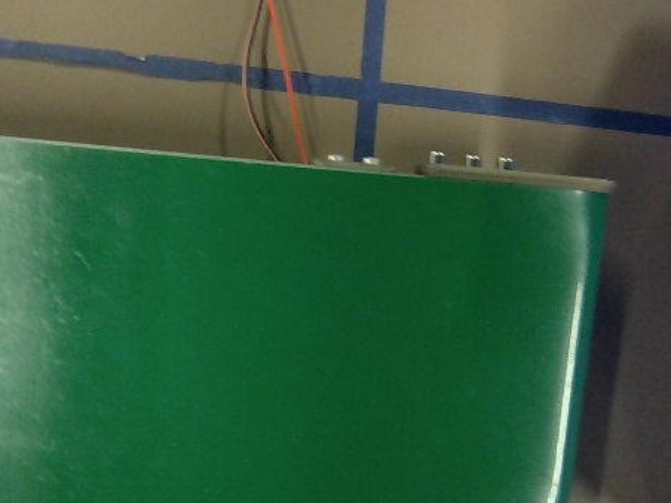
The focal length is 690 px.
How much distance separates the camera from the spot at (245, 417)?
Estimated at 27.8 cm.
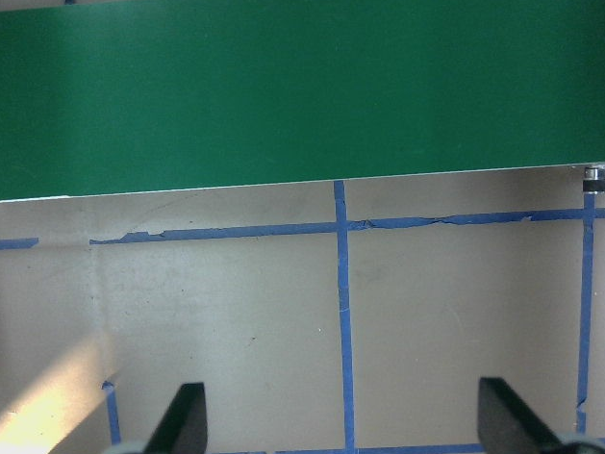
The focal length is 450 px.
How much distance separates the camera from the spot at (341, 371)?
Estimated at 45.5 cm.
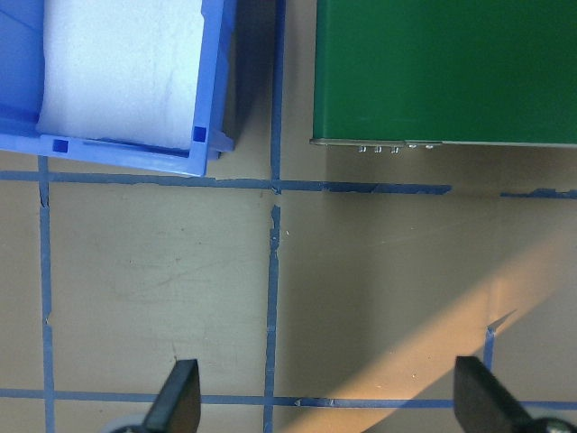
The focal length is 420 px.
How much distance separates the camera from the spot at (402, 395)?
Estimated at 46.7 cm.
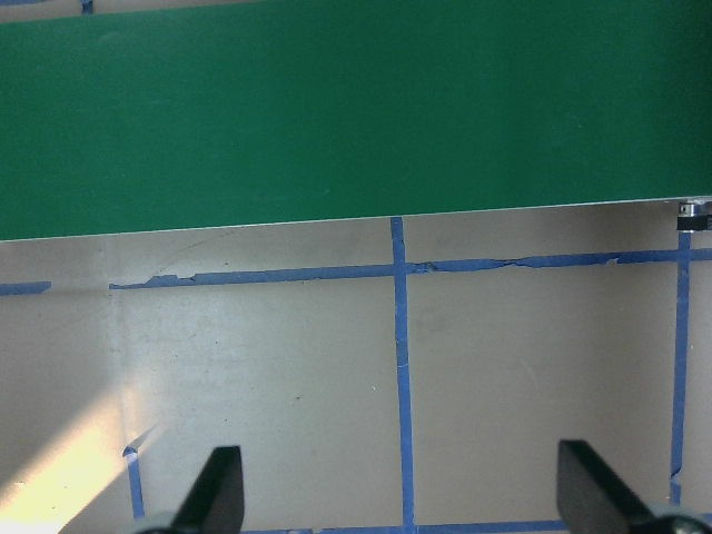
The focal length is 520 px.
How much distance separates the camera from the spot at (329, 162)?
Estimated at 35.7 cm.
